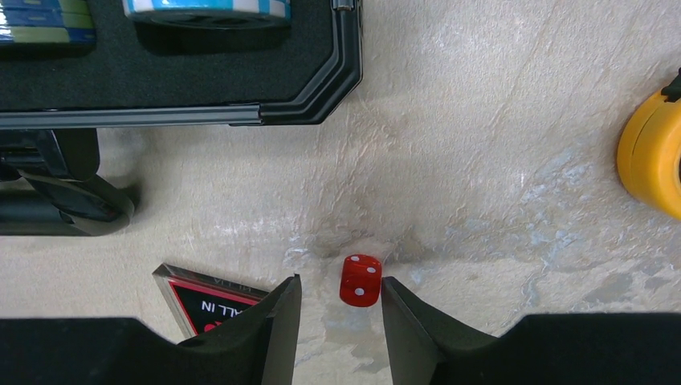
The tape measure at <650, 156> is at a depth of 4.8 inches.
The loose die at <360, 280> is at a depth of 6.1 inches.
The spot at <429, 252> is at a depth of 6.4 inches.
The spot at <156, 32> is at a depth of 3.5 inches.
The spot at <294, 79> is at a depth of 3.6 inches.
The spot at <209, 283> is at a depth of 6.8 inches.
